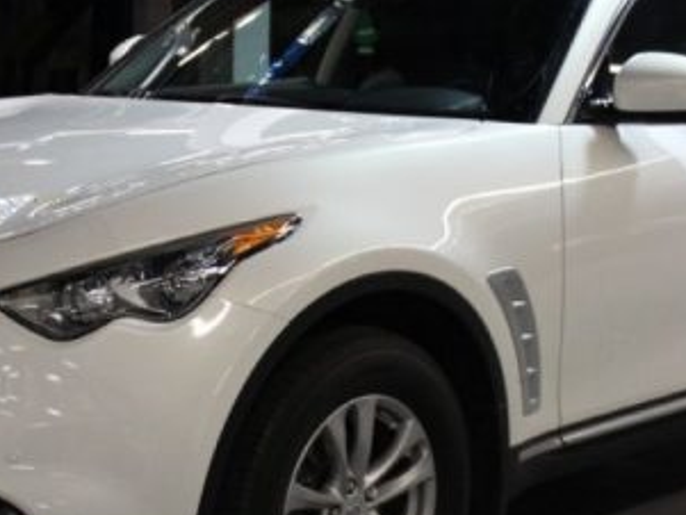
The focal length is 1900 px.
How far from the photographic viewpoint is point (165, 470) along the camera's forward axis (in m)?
3.48

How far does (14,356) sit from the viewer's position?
136 inches

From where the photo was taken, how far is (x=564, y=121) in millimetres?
4434

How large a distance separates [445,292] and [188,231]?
658 millimetres

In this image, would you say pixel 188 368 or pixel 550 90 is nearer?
pixel 188 368

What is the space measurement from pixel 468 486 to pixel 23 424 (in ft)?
3.73

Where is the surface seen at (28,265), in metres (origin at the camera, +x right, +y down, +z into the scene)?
(-0.58, 0.01, 3.51)

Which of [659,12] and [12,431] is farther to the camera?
[659,12]

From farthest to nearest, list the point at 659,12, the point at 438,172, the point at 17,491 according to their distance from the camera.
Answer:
1. the point at 659,12
2. the point at 438,172
3. the point at 17,491

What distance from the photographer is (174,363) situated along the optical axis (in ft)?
11.4

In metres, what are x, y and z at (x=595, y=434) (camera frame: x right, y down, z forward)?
(0.60, 0.42, 4.50)

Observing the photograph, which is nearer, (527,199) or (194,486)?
(194,486)

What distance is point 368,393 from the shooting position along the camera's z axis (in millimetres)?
3845

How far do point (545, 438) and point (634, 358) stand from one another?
14.1 inches

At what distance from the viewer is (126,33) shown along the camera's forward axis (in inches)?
461

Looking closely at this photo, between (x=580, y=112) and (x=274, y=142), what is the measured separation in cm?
81

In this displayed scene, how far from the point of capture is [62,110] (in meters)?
4.71

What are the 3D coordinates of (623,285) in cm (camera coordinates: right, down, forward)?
(66, 7, 449)

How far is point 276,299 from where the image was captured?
3620mm

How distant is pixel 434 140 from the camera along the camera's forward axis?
4.17m

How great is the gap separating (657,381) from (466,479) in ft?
2.48

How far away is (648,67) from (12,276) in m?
1.68

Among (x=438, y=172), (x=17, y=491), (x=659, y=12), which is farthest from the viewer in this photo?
(x=659, y=12)
